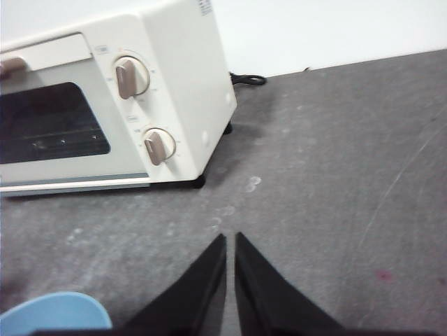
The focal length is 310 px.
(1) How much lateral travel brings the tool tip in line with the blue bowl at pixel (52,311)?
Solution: left 124 millimetres
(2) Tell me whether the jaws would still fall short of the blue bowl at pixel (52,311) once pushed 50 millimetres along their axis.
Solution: yes
